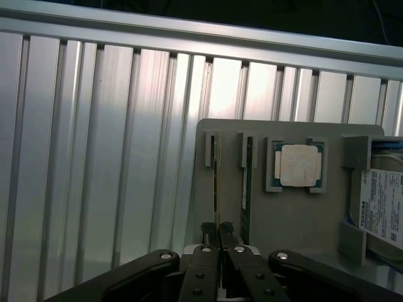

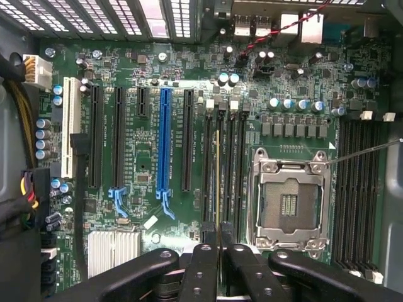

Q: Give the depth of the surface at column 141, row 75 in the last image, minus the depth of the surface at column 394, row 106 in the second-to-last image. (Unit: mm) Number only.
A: -58
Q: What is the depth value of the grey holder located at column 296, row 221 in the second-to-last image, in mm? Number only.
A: 271
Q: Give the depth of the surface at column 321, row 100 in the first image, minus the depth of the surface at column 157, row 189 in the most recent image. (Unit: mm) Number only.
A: 58
